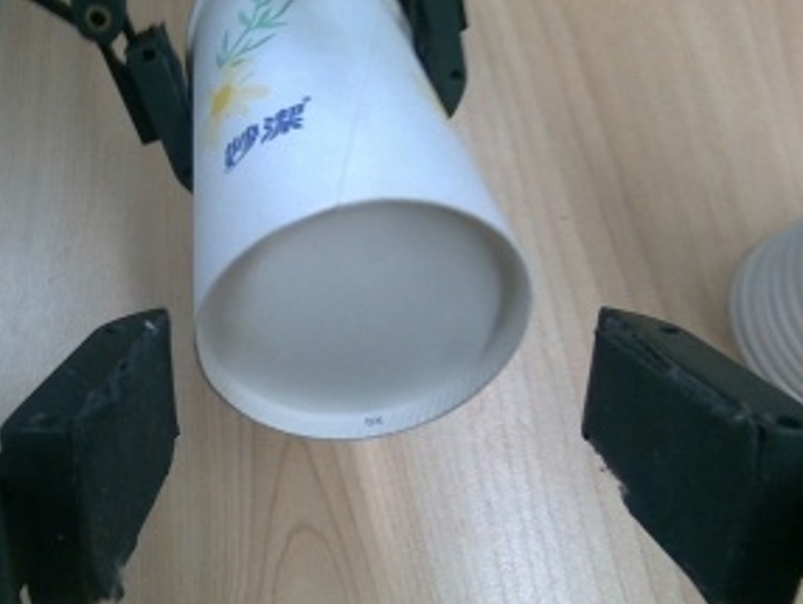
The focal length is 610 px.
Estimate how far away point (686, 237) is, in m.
0.219
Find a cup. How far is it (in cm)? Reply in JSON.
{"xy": [363, 287], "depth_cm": 9.5}
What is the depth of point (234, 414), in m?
0.194
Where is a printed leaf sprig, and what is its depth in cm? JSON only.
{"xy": [265, 18], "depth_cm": 11.4}
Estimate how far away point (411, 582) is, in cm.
18.0
